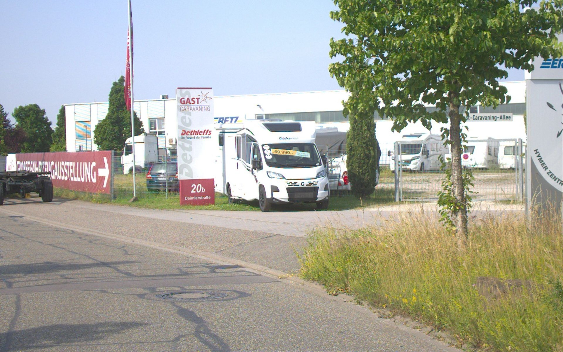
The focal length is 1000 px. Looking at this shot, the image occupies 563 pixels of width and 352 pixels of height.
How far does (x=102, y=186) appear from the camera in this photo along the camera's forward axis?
41973 millimetres

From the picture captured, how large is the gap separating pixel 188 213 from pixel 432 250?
2064 centimetres

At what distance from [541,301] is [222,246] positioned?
41.6 ft

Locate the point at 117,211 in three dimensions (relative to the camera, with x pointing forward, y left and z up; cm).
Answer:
(3334, 537, -128)

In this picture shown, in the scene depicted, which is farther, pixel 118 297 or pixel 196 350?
pixel 118 297

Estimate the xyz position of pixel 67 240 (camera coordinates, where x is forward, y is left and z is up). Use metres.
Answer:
(22.60, 4.78, -1.51)

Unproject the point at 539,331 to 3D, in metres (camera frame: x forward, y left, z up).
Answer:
(7.30, -1.88, -1.14)

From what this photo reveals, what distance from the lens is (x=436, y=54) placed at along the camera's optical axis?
11215mm

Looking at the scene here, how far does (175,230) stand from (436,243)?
13.5m

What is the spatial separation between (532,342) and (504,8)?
5448mm

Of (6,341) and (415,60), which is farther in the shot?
(415,60)

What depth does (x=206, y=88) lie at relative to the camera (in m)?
33.8

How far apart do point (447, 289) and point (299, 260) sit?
654 centimetres

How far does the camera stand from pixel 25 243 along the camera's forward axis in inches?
854

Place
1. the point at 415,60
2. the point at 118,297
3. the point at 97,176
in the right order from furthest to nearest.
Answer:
the point at 97,176, the point at 118,297, the point at 415,60

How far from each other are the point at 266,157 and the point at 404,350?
22.4 meters

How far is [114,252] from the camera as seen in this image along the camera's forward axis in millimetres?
18881

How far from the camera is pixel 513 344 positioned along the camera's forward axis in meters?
7.66

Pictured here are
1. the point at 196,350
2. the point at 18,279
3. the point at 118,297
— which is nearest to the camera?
the point at 196,350

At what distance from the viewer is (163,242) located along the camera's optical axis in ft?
68.6

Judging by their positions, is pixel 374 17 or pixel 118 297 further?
pixel 118 297

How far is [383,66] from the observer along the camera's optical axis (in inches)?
471

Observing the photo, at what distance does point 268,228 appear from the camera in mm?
23000
